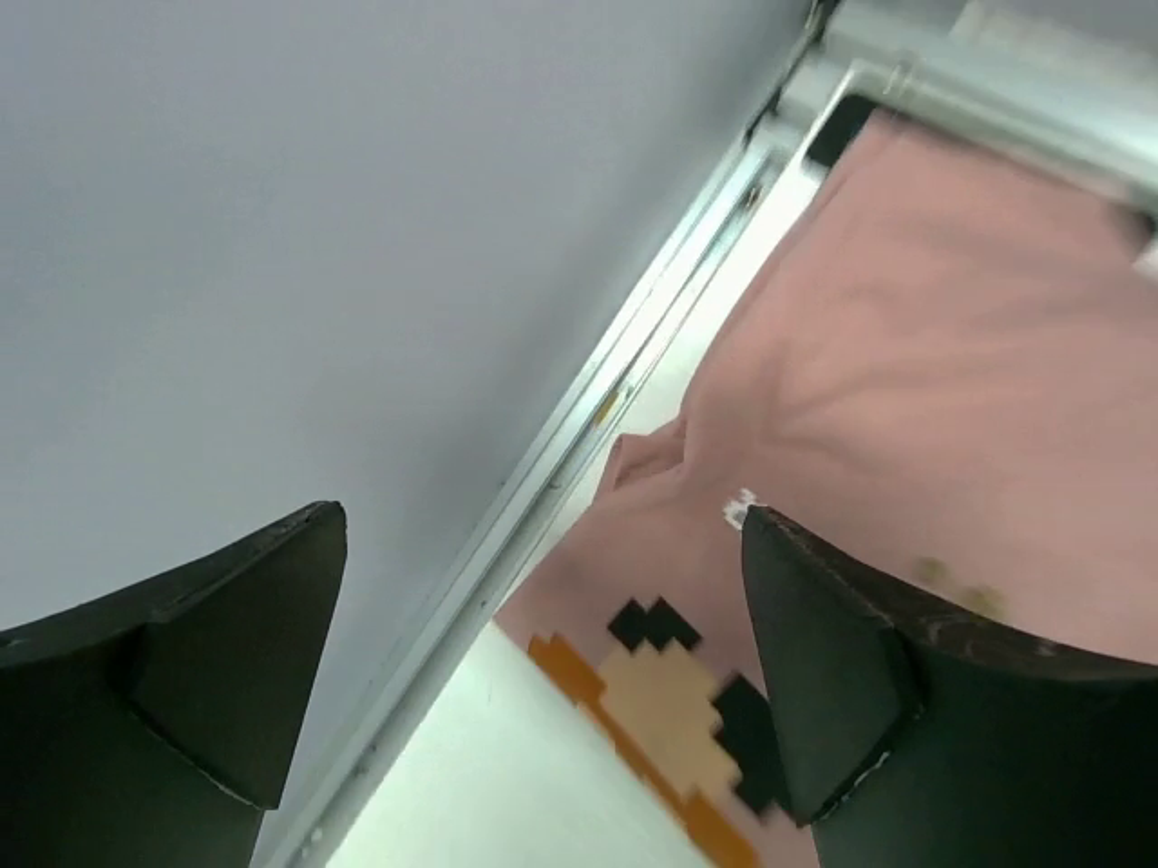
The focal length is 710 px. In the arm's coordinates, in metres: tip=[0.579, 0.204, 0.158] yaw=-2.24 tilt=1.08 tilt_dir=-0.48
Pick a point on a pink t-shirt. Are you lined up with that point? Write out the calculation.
Pink t-shirt: pixel (905, 362)
Where the gripper would land if lowered vertically: (663, 534)
Offset right in the image ≈ 0.084 m
Offset up in the image ≈ 0.058 m
Image right, in the arm's axes = (cos(yaw), sin(yaw)) = (cos(-2.24), sin(-2.24)) = (-0.620, -0.784)
Image up, in the arm's axes = (-sin(yaw), cos(yaw)) = (0.784, -0.620)
Move = offset right * image right + offset up * image up = 0.084 * (-0.620, -0.784) + 0.058 * (0.784, -0.620) = (-0.007, -0.102) m
Goal = tip + move = (0.579, 0.204) + (-0.007, -0.102) = (0.572, 0.102) m
Length of the move = sqrt((-0.007)^2 + (-0.102)^2) = 0.102 m
Lined up (within 0.02 m)? 0.102 >= 0.02, so no
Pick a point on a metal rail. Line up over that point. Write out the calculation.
Metal rail: pixel (545, 490)
Where the gripper would land if lowered vertically: (663, 534)
Offset right in the image ≈ -0.056 m
Offset up in the image ≈ 0.019 m
Image right, in the arm's axes = (cos(yaw), sin(yaw)) = (cos(-2.24), sin(-2.24)) = (-0.620, -0.784)
Image up, in the arm's axes = (-sin(yaw), cos(yaw)) = (0.784, -0.620)
Move = offset right * image right + offset up * image up = -0.056 * (-0.620, -0.784) + 0.019 * (0.784, -0.620) = (0.050, 0.032) m
Goal = tip + move = (0.579, 0.204) + (0.050, 0.032) = (0.629, 0.236) m
Length of the move = sqrt(0.050^2 + 0.032^2) = 0.059 m
Already lined up (within 0.02 m)? 0.059 >= 0.02, so no
